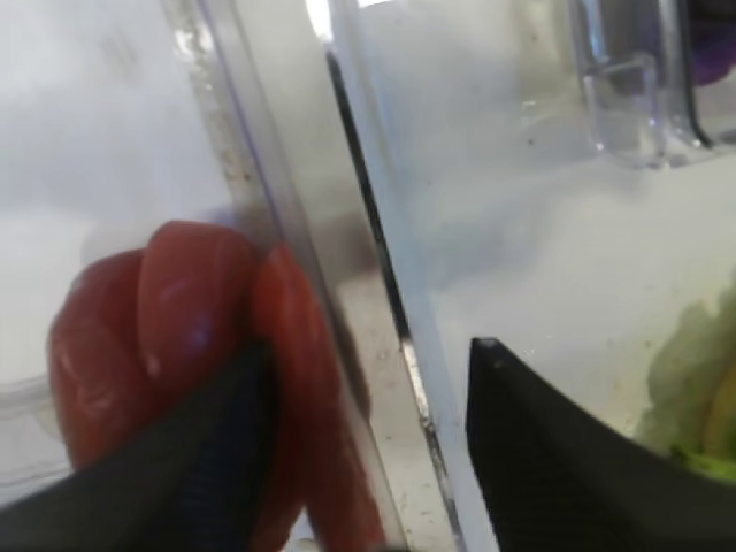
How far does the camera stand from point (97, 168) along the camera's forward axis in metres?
0.15

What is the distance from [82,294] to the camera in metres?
0.12

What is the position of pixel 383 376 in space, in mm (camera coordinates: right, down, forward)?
(4, 38, 168)

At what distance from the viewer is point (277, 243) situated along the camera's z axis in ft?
0.51

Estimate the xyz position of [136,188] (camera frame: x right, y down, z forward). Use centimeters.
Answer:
(-6.2, -1.6, 15.0)

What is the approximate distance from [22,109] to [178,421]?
10.3 cm

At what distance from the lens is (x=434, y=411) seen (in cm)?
17.2

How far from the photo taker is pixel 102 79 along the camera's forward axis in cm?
14.2

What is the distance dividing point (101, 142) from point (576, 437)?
0.427 feet

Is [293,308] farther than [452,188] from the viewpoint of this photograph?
No

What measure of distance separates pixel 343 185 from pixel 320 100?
0.89 inches

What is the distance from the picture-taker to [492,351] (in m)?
0.11

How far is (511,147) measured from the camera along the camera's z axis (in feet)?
0.49

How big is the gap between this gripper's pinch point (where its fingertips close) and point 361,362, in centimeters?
4.6

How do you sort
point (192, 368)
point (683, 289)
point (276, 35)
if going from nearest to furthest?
point (192, 368) → point (276, 35) → point (683, 289)

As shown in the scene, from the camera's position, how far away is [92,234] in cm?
15.3

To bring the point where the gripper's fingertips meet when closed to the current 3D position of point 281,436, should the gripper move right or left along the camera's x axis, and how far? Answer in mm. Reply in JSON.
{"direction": "left", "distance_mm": 19}

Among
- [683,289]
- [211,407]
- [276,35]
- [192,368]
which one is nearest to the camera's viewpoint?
[211,407]

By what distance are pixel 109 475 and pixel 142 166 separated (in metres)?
0.10

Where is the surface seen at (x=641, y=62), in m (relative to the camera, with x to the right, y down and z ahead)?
(0.048, -0.033, 0.099)

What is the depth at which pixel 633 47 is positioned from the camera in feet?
0.33

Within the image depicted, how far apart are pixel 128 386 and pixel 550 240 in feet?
0.37

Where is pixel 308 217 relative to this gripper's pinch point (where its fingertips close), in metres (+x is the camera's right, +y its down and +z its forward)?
(-0.017, -0.036, 0.032)

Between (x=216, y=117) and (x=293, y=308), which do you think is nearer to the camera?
(x=293, y=308)

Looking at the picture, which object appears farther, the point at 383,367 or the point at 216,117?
the point at 383,367

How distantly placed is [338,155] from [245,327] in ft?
0.17

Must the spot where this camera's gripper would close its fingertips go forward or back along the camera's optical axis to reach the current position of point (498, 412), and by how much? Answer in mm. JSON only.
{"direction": "back", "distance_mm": 23}
